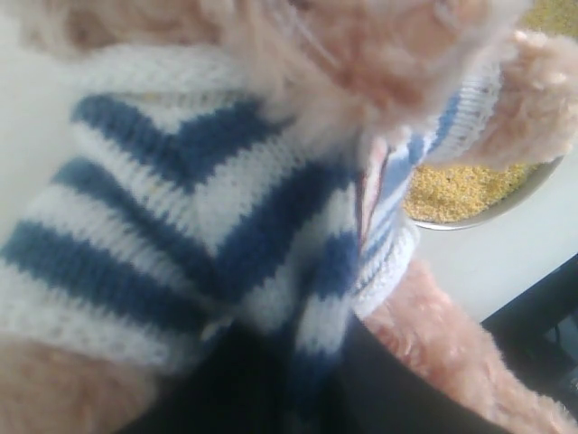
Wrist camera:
Prompt: Distance from camera to the spot at (489,313): does it exceed 20 centimeters? Reply YES or NO.
Response: YES

Prompt: From this vantage point, how far off is the spot at (269,303)?
Response: Around 8.5 centimeters

Prompt: What depth does the camera see the spot at (67,299) at?
Response: Around 8.1 centimeters

